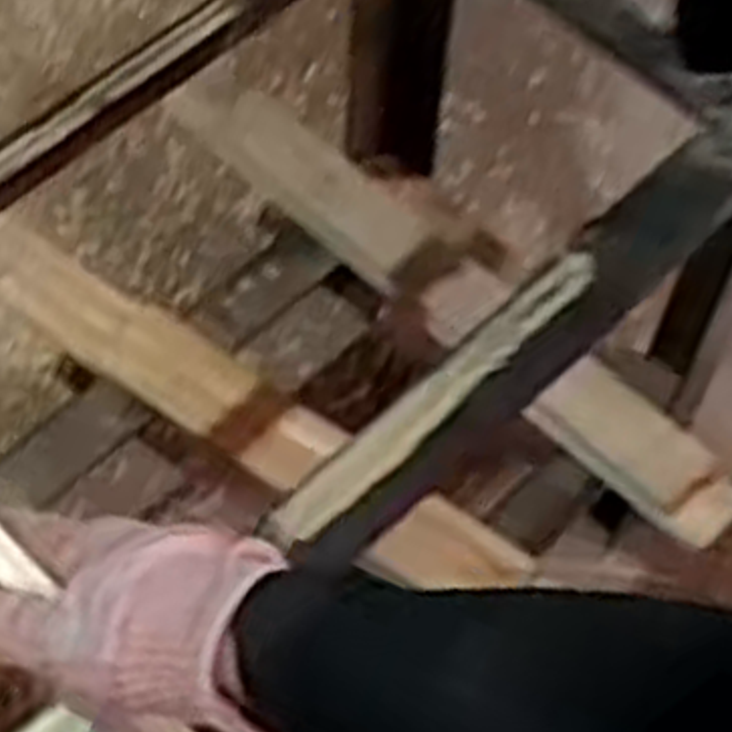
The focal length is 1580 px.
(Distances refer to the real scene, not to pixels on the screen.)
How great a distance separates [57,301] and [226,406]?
14.9 centimetres

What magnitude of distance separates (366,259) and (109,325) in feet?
0.62

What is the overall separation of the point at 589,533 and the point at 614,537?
0.02 m

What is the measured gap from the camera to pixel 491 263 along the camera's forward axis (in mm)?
1154

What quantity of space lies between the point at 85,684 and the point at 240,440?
527 mm

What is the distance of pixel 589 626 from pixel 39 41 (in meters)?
1.18

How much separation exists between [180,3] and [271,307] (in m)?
0.55

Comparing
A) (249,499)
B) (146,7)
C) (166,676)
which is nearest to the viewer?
(166,676)

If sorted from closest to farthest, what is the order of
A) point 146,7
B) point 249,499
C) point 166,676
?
point 166,676 < point 249,499 < point 146,7

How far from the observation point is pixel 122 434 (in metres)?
1.08

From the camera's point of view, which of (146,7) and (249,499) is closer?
(249,499)

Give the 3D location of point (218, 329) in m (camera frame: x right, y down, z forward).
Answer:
(-0.105, -0.026, 1.122)

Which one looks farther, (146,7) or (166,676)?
(146,7)

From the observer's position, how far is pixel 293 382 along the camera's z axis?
1315 millimetres

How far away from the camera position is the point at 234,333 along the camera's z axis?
3.715ft

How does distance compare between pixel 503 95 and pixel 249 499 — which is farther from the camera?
pixel 503 95

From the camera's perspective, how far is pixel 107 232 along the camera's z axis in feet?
4.43

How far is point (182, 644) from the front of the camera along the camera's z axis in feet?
1.71

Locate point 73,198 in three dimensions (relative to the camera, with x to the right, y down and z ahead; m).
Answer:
(-0.262, -0.150, 1.401)

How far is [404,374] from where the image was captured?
1277 millimetres

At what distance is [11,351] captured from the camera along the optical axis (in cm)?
130.6

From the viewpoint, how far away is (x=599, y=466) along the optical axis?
1.06 metres

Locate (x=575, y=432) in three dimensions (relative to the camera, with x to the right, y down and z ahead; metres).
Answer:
(0.138, 0.043, 1.063)
